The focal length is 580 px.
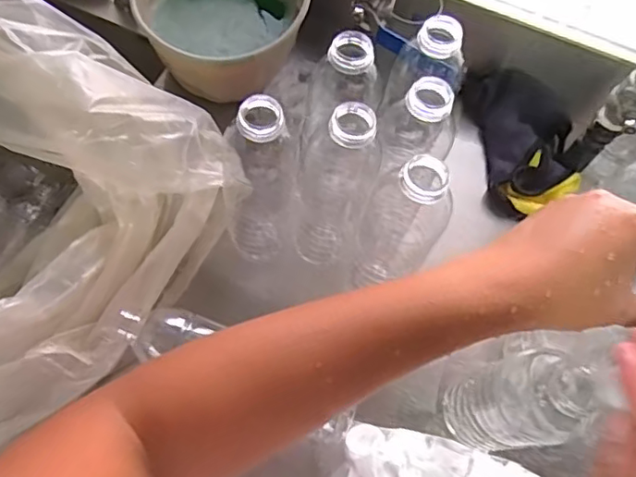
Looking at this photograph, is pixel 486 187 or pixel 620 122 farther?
pixel 486 187

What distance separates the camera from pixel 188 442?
0.926ft

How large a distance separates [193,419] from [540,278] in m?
0.19

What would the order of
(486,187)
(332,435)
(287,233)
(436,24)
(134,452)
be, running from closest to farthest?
1. (134,452)
2. (436,24)
3. (332,435)
4. (287,233)
5. (486,187)

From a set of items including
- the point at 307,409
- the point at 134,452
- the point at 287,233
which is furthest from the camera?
the point at 287,233

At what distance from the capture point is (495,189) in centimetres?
61.0

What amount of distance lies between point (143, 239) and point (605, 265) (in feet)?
1.18

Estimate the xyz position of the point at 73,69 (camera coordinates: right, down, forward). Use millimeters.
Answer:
(-194, -134, 444)

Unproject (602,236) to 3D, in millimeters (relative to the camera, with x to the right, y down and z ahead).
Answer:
(152, -1, 320)

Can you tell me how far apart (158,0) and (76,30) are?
0.14 metres

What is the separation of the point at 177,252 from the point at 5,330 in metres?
0.16

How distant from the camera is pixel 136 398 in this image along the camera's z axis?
28.4 cm

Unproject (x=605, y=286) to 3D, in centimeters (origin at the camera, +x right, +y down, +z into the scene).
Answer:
(15.2, 2.5, 31.6)

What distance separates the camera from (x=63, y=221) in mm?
520

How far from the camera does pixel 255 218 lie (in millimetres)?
559

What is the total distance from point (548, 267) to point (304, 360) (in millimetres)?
138

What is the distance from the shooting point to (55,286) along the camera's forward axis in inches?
18.04

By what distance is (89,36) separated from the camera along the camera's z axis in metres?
0.49

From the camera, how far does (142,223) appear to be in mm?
504

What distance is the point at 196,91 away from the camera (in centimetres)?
61.2

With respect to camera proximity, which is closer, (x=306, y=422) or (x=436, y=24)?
(x=306, y=422)

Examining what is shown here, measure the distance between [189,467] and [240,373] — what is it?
5.1 centimetres

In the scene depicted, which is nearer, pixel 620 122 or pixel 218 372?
pixel 218 372
